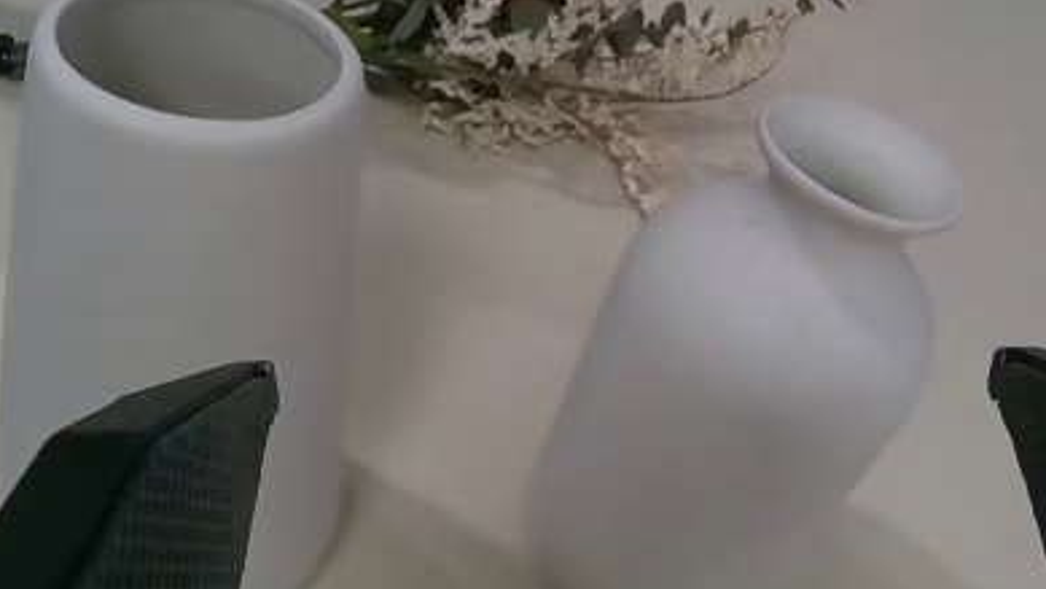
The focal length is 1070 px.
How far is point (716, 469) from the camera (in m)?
0.231
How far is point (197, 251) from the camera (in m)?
0.184
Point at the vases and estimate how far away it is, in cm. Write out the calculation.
Location: (178, 272)
Edges: (6, 281), (354, 309)
Span in pixels = √((354 − 6)² + (309 − 281)²) = 349 px
Actual span ≈ 6.6 cm
Distance = focal length × actual span ÷ span in pixels = 1070 × 6.6 ÷ 349 = 20.2 cm
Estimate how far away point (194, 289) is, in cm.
18.8
